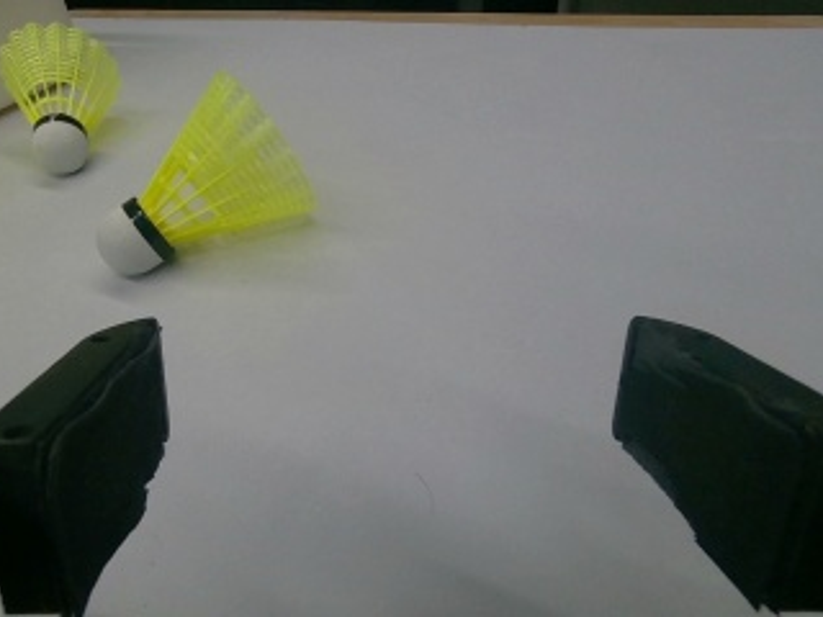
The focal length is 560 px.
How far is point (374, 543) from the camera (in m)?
0.132
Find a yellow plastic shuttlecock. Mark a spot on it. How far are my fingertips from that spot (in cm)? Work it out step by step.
Where the fingertips would meet: pixel (385, 340), depth ≈ 11.2 cm
Yellow plastic shuttlecock: pixel (230, 186), depth ≈ 20.7 cm
Ahead = object depth - fingertip depth = 20.7 - 11.2 = 9.5 cm
Right of the fingertips ≈ -5.0 cm
Down from the fingertips ≈ -5.2 cm
Total distance = √(ahead² + right² + down²) = √(9.5² + (-5.0)² + (-5.2)²) = 11.9 cm
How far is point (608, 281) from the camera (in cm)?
18.9
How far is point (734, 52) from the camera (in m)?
0.319
